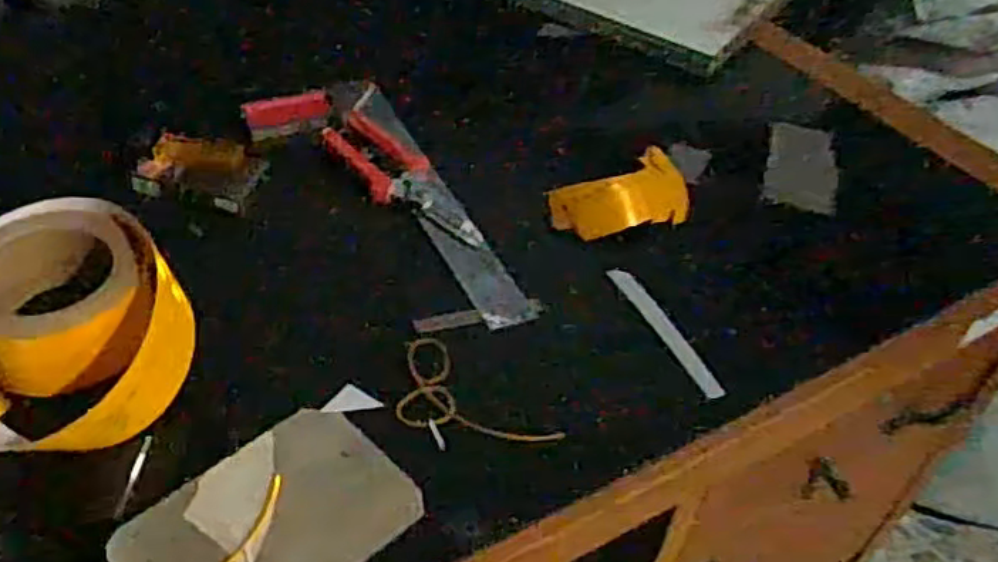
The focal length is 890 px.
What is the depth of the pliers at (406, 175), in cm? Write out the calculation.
Edges: (332, 126), (480, 248)
Actual size parallel to the image plane ≈ 14.8 cm
Size in the image = √((480 − 332)² + (248 − 126)²) = 192 px
Distance = focal length × actual size / size in the image = 890 × 14.8 / 192 = 68.6 cm
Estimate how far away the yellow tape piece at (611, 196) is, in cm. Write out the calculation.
Edges: (547, 209), (687, 183)
Actual size parallel to the image plane ≈ 10.8 cm
Size in the image = √((687 − 547)² + (209 − 183)²) = 142 px
Distance = focal length × actual size / size in the image = 890 × 10.8 / 142 = 67.7 cm
